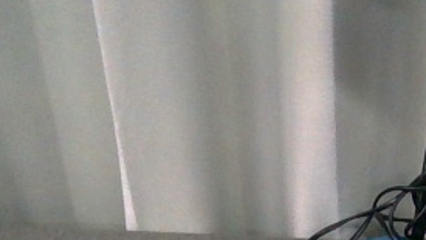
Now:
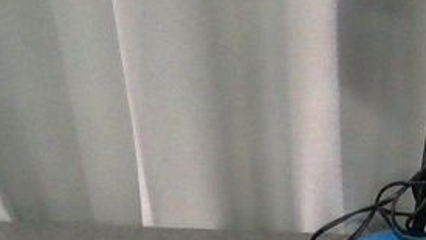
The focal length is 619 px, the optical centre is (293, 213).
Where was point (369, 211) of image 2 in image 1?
[366, 216]
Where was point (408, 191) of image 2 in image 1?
[407, 196]
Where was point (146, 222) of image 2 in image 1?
[130, 225]
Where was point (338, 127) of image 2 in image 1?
[333, 128]
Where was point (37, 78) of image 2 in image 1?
[12, 72]
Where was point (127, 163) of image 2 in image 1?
[109, 163]
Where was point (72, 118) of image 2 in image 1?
[50, 115]
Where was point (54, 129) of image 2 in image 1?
[32, 127]
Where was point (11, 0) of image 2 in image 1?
out of view
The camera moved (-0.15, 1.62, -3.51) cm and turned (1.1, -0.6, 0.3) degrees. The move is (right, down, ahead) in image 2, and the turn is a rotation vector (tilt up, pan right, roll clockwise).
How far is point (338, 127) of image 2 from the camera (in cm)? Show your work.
Same point in image 1: (333, 128)
Lens distortion: small
With the camera's turn undone = (333, 128) rotated by (-1.1, 0.6, -0.3) degrees = (339, 140)
Disparity in y = 140 − 127 = 13 px
Pixels from centre = 140 − 213 = -73 px
Depth = (focal length × move down − pixels from centre × move ahead) ÷ disparity = (619 × 1.62 − (-73) × (-3.51)) ÷ 13 = (1002.78 − 256.23) ÷ 13 = 746.55 ÷ 13 = 57.4 cm
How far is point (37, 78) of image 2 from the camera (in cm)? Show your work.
Same point in image 1: (12, 72)
Lens distortion: small
With the camera's turn undone = (12, 72) rotated by (-1.1, 0.6, -0.3) degrees = (20, 87)
Disparity in x = 20 − 37 = -17 px
Pixels from centre = 20 − 293 = -273 px
Depth = (focal length × move right − pixels from centre × move ahead) ÷ disparity = (619 × (-0.15) − (-273) × (-3.51)) ÷ (-17) = (-92.85 − 958.23) ÷ (-17) = -1051.08 ÷ (-17) = 61.8 cm
